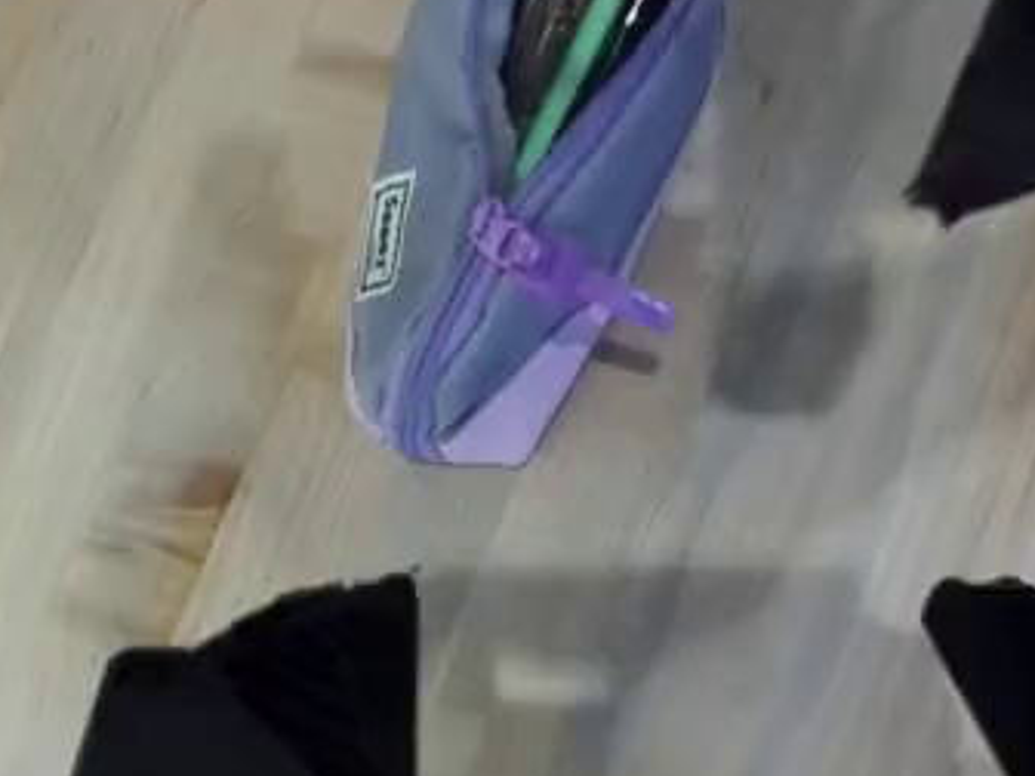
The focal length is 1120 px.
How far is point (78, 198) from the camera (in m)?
0.424
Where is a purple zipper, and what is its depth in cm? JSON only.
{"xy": [562, 167], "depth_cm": 30.1}
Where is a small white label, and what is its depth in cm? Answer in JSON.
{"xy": [389, 204], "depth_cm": 35.4}
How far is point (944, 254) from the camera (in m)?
0.384
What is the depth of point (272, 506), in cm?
40.0
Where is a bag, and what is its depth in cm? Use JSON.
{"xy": [494, 291], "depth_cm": 31.2}
